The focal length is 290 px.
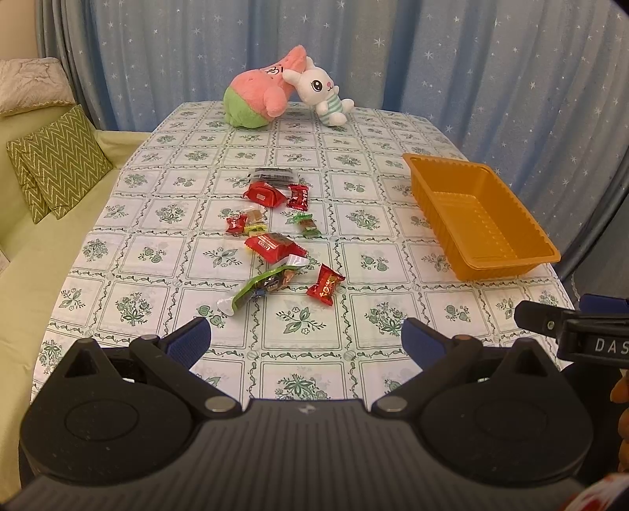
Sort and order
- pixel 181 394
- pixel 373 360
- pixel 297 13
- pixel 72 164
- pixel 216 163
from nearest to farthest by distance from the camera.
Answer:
1. pixel 181 394
2. pixel 373 360
3. pixel 216 163
4. pixel 297 13
5. pixel 72 164

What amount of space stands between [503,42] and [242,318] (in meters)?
1.069

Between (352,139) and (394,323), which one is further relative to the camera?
(352,139)

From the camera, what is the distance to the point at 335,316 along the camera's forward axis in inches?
12.85

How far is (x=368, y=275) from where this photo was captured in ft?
1.221

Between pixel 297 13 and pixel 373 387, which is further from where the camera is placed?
pixel 297 13

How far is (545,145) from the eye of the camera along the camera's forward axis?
2.725 ft

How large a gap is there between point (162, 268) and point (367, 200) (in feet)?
1.105

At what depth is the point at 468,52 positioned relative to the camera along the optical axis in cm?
70.1

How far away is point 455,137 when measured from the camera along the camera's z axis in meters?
0.931

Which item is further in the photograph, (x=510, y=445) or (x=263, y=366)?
(x=263, y=366)

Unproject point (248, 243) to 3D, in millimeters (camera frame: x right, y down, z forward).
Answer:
(-71, -6, 355)

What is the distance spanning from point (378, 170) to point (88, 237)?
0.533 m

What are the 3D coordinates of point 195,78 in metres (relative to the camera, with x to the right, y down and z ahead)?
(-0.415, -0.634, 0.911)

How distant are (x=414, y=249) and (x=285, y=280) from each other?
19.9 cm

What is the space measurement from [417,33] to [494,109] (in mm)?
371

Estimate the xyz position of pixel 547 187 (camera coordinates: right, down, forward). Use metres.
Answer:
(1.054, -0.269, 0.945)

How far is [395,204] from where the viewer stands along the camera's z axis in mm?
485

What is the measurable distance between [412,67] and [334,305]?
0.852 metres

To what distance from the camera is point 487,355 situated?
7.9 centimetres

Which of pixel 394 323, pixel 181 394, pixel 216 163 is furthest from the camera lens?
pixel 216 163

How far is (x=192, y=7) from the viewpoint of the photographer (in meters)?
0.706

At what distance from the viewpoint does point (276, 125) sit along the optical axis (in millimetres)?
663
